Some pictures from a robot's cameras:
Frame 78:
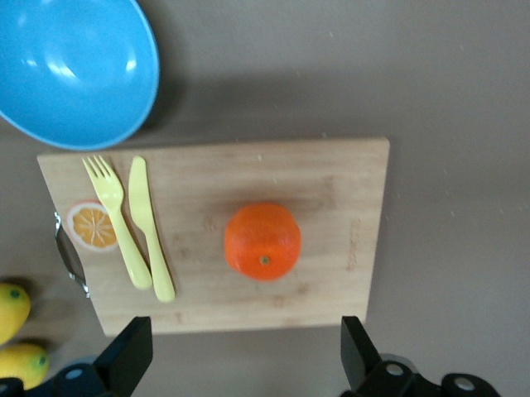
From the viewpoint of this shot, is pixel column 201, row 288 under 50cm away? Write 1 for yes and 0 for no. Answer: 1
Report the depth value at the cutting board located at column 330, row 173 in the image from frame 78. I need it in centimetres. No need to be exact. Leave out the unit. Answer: 31
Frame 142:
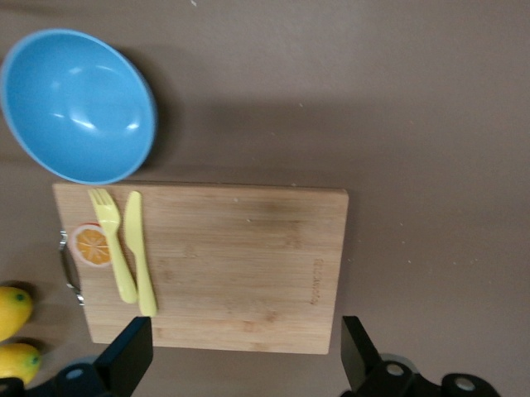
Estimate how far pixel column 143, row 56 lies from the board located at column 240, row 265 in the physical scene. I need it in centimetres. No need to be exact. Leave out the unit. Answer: 25
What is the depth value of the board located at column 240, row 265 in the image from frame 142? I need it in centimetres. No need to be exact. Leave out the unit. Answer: 39
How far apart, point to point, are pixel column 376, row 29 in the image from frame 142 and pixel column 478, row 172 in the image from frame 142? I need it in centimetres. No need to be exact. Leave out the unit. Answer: 19
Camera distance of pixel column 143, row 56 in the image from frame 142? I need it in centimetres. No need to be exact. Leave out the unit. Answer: 32
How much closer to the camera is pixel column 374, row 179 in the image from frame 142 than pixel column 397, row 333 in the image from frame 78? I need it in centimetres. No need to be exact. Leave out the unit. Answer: 8
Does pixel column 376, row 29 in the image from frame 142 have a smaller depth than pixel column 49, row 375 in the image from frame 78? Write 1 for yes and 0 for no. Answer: 1
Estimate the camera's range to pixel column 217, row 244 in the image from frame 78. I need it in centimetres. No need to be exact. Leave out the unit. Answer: 35
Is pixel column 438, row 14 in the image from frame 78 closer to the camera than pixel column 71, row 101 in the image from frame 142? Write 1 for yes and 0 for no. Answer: 1
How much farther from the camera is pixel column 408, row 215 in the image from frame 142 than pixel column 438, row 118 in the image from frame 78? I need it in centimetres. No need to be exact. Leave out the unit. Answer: 6
